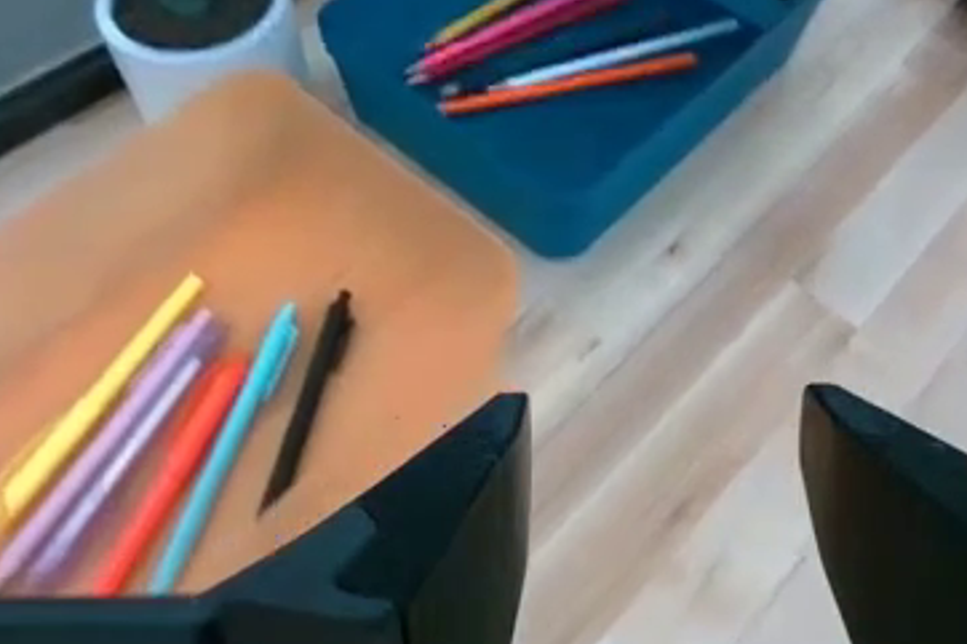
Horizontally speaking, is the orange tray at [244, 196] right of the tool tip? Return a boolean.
False

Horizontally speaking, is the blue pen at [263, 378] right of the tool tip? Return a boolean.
False

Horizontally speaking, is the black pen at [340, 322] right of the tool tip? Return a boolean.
False

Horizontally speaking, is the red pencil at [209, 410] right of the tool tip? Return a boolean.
False

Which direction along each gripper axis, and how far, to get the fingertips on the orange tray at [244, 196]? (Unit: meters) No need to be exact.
Left by 0.19 meters, down by 0.06 meters and forward by 0.35 meters

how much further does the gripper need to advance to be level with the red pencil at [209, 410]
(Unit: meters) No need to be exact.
About 0.25 meters

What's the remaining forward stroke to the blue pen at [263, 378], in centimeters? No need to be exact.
About 26 centimeters

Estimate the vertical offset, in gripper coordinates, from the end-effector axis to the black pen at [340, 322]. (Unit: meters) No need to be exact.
Down by 0.11 meters

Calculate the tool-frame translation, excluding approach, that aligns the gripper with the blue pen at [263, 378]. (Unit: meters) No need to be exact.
Left by 0.16 meters and down by 0.13 meters

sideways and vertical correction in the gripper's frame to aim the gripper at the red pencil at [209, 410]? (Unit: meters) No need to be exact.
Left by 0.18 meters and down by 0.13 meters

